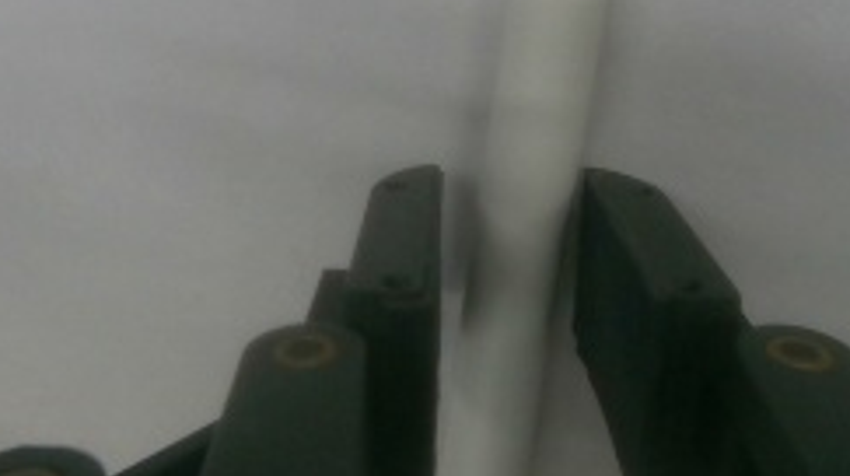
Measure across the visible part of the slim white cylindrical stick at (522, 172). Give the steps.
True size ≈ 1.3 cm
Edges: (484, 166), (574, 180)
Apparent size = √((574 − 484)² + (180 − 166)²) = 91 px
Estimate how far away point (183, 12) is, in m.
0.116
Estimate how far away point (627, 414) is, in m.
0.075
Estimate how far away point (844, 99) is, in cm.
10.1
